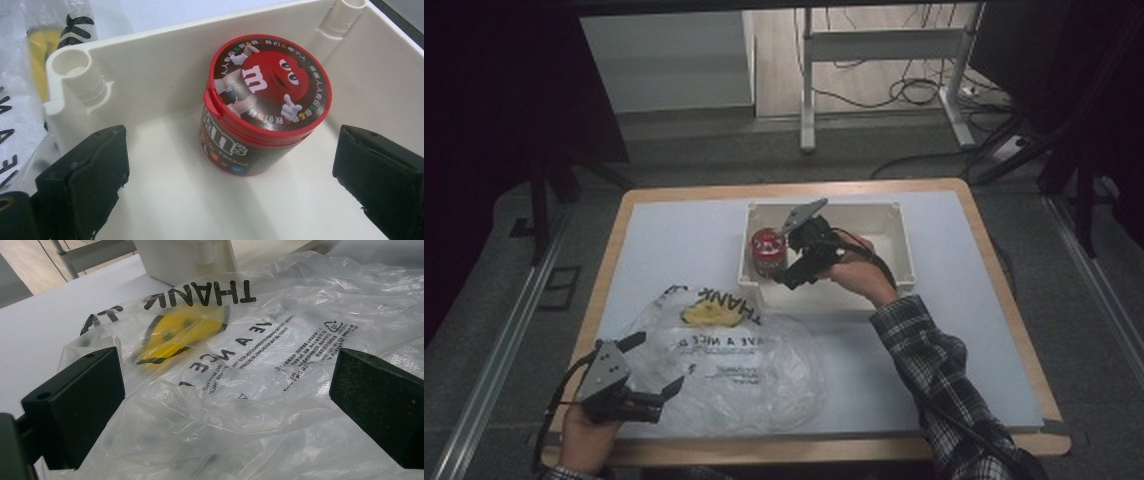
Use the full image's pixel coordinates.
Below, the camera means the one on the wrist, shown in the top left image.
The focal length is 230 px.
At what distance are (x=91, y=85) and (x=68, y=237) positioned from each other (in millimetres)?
72

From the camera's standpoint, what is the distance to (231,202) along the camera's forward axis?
157mm

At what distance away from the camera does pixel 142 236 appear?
0.142 meters

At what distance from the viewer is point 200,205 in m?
0.154

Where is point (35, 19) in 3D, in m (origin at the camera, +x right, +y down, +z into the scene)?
(-0.147, -0.084, 0.189)

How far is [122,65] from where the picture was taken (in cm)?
12.3

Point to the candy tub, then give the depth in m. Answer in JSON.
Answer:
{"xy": [265, 108], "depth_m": 0.107}

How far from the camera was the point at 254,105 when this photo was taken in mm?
108

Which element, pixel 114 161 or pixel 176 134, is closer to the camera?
pixel 114 161

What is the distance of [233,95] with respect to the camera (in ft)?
0.360

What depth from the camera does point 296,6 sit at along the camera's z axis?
0.143 meters

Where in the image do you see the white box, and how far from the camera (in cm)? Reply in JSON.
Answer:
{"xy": [162, 74], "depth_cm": 14.1}

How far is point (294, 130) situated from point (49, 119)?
4.15 inches

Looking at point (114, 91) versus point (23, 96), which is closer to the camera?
point (114, 91)

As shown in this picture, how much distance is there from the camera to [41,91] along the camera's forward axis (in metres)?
0.174

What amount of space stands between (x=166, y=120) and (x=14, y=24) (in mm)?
172

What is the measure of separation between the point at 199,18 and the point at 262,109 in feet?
0.570

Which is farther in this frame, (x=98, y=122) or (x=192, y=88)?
(x=192, y=88)

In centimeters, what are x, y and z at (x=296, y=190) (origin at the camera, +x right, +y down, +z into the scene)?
(6.1, 5.1, 16.6)
